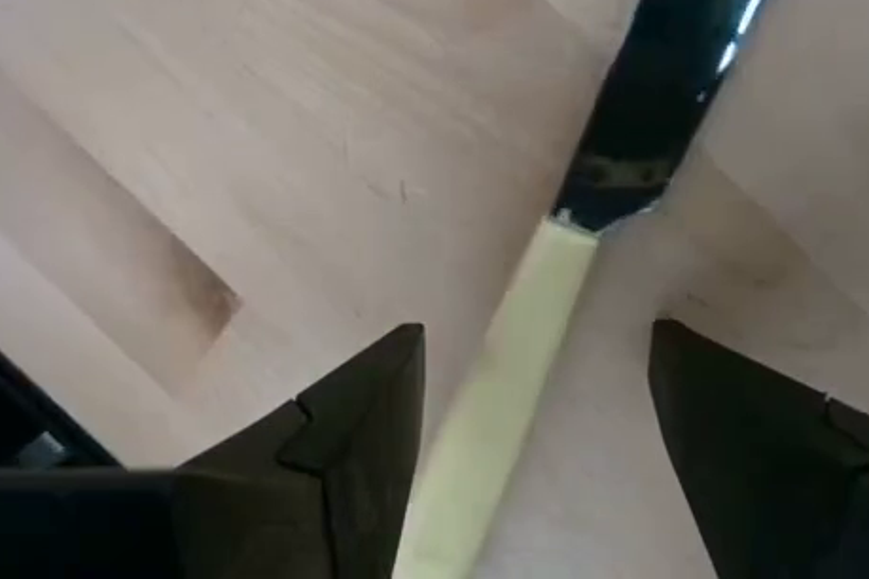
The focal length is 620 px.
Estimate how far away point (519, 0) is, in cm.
8.7
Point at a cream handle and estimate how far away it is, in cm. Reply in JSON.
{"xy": [483, 430], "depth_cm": 12.1}
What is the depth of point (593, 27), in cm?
8.5
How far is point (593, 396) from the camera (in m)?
0.112
